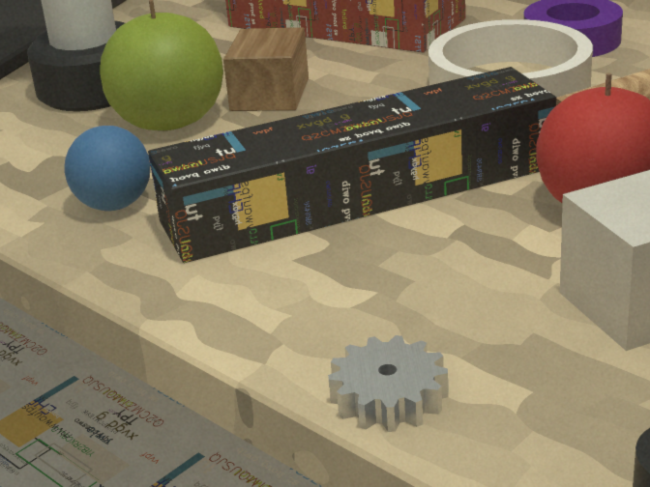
- How far back from the lens is the block at 266,70?
- The block at 266,70 is at a depth of 67.3 centimeters.
- the depth at the box at 347,161?
- The box at 347,161 lies at roughly 55.2 centimeters from the camera.
- At what distance from the camera does the ball at 107,168 appear?
- Looking through the camera, the ball at 107,168 is about 56.8 centimeters away.
- How distant is the gear at 388,383 from the block at 266,70?
- As the crow flies, the block at 266,70 to the gear at 388,383 is 28.5 centimeters.
- Compared to pixel 453,9, how much farther from the lens is pixel 213,457?
- Taking pixel 453,9 as the reference, pixel 213,457 is farther away by 88.8 centimeters.
- Between the box at 347,161 and the ball at 107,168, what's the distance?
- In the real scene, the box at 347,161 and the ball at 107,168 are separated by 11.7 centimeters, point to point.
